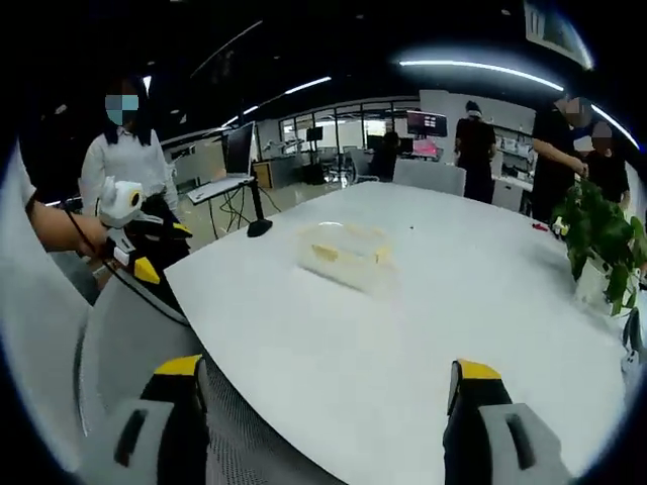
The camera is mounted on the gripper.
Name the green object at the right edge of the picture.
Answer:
It is a leafy potted plant.
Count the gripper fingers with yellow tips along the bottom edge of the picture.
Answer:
There are two yellow-tipped gripper fingers.
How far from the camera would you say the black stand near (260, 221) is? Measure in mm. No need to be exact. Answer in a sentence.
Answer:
The black stand near (260, 221) is at a depth of 690 mm.
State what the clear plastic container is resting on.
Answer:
On the white table.
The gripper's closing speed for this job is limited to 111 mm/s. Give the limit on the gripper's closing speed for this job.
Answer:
111 mm/s
